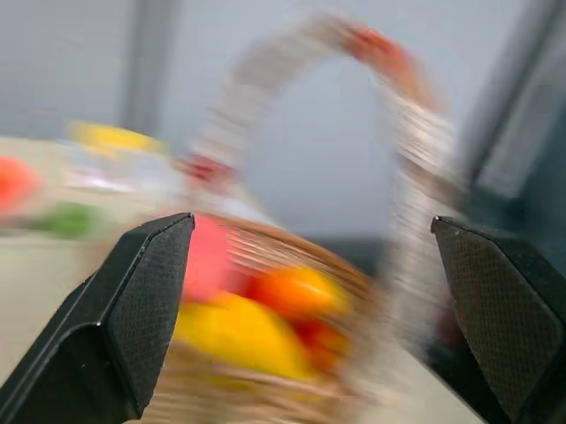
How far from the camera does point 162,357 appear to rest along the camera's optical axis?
0.078 meters

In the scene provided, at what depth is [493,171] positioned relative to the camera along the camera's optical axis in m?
0.943

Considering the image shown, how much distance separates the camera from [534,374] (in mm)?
61

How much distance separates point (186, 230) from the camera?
0.098 meters

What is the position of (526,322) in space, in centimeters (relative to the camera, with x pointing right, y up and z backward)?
(4.5, -2.0, -6.3)

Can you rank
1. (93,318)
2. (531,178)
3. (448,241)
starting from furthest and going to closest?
(531,178) → (448,241) → (93,318)

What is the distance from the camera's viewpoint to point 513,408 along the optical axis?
0.214ft

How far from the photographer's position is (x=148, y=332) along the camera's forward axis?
7.1cm

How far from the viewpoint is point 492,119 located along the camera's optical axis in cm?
95.8

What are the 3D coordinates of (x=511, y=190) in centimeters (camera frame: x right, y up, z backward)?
(61.1, 5.5, -90.5)

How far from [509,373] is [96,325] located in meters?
0.076

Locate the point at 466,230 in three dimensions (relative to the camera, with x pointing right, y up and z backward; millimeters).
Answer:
(46, -5, -84)

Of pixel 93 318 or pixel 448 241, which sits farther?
pixel 448 241

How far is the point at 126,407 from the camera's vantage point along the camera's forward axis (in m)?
0.066

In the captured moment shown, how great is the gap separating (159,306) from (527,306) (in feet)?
0.239

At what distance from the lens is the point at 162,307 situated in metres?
0.078

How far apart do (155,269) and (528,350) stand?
0.073m

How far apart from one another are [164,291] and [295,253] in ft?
0.848

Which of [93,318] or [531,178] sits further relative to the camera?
[531,178]

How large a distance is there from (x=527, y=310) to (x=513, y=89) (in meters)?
1.100

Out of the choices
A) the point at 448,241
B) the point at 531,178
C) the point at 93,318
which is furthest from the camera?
the point at 531,178

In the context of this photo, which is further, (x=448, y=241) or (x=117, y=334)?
(x=448, y=241)
